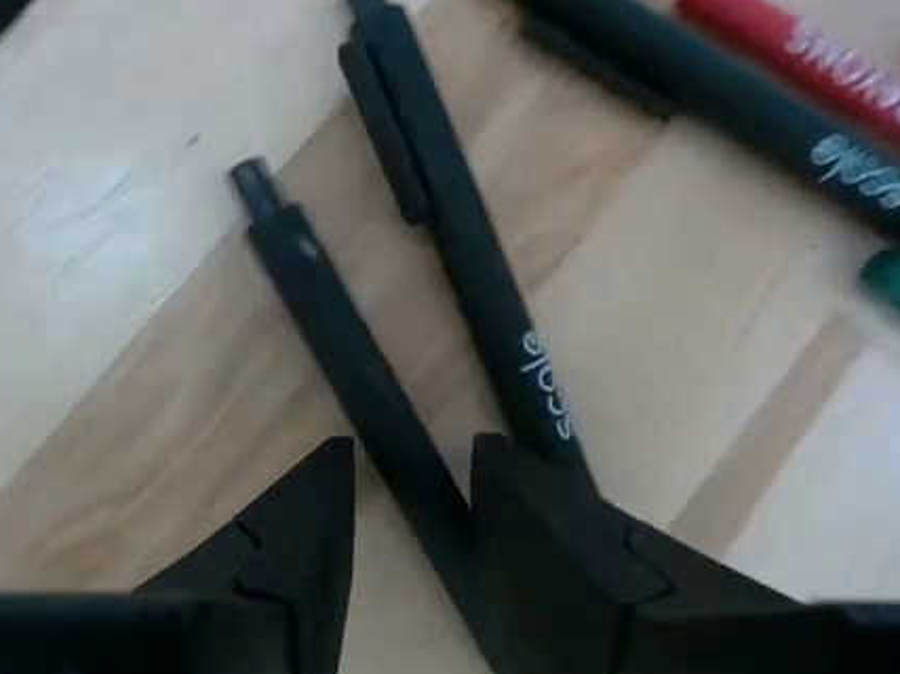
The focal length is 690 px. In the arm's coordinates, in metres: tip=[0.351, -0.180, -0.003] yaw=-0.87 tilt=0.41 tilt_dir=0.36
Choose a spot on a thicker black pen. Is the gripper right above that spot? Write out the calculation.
Thicker black pen: pixel (468, 281)
Spot straight below the gripper: (417, 468)
Gap right in the picture ≈ 0.007 m
Gap up in the picture ≈ 0.029 m
Picture right, in the arm's axes = (cos(yaw), sin(yaw)) = (cos(-0.87), sin(-0.87)) = (0.645, -0.764)
Picture up, in the arm's axes = (-sin(yaw), cos(yaw)) = (0.764, 0.645)
Move = gap right × picture right + gap up × picture up = 0.007 × (0.645, -0.764) + 0.029 × (0.764, 0.645) = (0.027, 0.013) m
Goal = tip + move = (0.351, -0.180) + (0.027, 0.013) = (0.378, -0.167) m
Length of the move = √(0.027² + 0.013²) = 0.030 m
Lined up (within 0.02 m)? 0.030 ≥ 0.02, so no
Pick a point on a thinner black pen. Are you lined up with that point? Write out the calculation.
Thinner black pen: pixel (340, 344)
Spot straight below the gripper: (417, 468)
Gap right in the picture ≈ -0.012 m
Gap up in the picture ≈ 0.020 m
Picture right, in the arm's axes = (cos(yaw), sin(yaw)) = (cos(-0.87), sin(-0.87)) = (0.645, -0.764)
Picture up, in the arm's axes = (-sin(yaw), cos(yaw)) = (0.764, 0.645)
Move = gap right × picture right + gap up × picture up = -0.012 × (0.645, -0.764) + 0.020 × (0.764, 0.645) = (0.008, 0.022) m
Goal = tip + move = (0.351, -0.180) + (0.008, 0.022) = (0.359, -0.158) m
Length of the move = √(0.008² + 0.022²) = 0.023 m
Lined up (within 0.02 m)? 0.023 ≥ 0.02, so no
